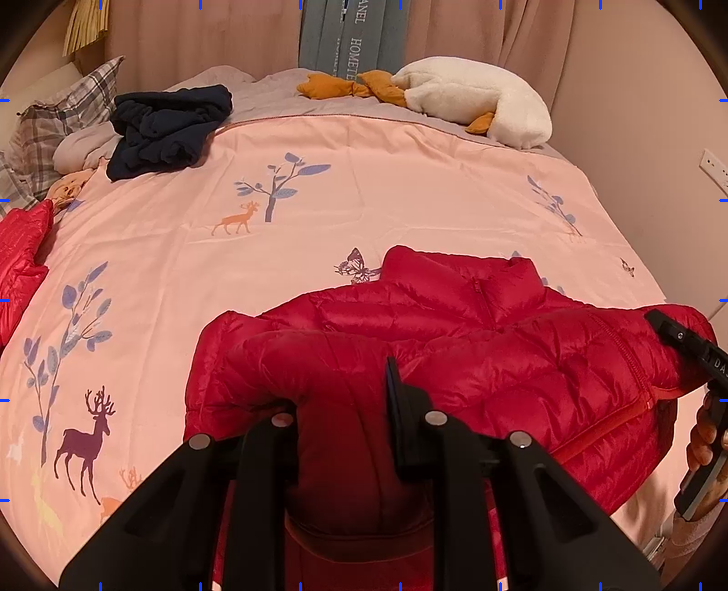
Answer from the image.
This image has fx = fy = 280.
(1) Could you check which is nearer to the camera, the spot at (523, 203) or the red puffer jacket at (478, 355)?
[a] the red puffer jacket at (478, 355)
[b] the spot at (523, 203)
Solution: a
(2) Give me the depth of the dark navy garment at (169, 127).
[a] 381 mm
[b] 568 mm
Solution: a
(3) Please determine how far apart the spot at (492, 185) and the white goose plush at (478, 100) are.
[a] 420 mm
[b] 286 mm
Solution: b
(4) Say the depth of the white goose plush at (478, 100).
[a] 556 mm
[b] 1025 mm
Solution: a
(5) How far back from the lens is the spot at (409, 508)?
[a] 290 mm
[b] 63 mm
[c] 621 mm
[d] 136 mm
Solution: b
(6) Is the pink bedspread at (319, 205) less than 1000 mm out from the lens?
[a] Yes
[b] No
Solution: a
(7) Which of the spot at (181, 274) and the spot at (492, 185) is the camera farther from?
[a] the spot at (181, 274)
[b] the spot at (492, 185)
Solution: b
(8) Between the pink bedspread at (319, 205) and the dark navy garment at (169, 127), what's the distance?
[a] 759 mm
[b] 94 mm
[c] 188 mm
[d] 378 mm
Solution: d
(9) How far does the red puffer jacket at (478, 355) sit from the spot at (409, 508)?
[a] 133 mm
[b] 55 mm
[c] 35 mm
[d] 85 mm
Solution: d
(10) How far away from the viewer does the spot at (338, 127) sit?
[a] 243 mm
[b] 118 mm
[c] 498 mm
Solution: c
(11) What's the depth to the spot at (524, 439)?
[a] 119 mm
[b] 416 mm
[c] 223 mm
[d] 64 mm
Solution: d
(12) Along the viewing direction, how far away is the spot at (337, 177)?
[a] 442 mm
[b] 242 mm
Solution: a
